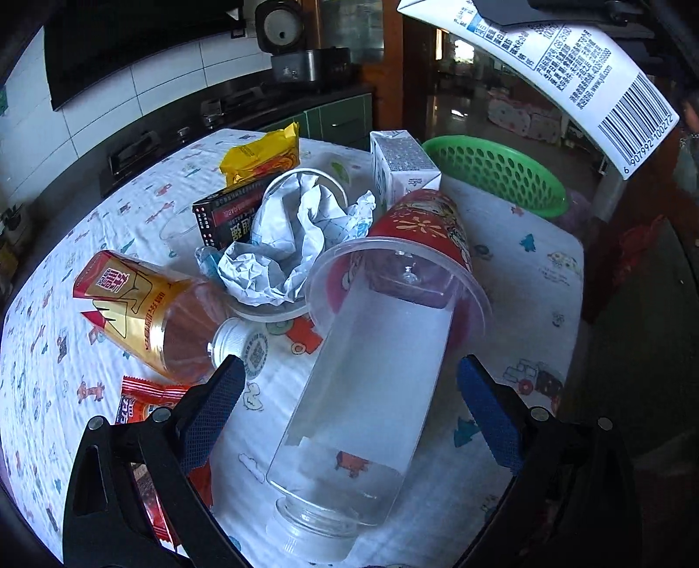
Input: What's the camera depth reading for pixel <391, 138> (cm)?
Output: about 23.6 centimeters
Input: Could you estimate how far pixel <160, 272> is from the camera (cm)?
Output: about 13.7 centimeters
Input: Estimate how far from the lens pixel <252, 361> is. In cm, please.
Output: about 12.7 centimeters
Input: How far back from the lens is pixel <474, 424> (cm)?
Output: about 12.8 centimeters
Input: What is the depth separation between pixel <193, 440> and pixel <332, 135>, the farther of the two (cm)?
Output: about 89.0 centimeters
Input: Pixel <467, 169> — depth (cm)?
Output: about 49.4 centimeters
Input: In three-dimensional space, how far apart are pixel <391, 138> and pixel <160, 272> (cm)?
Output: about 23.0 centimeters
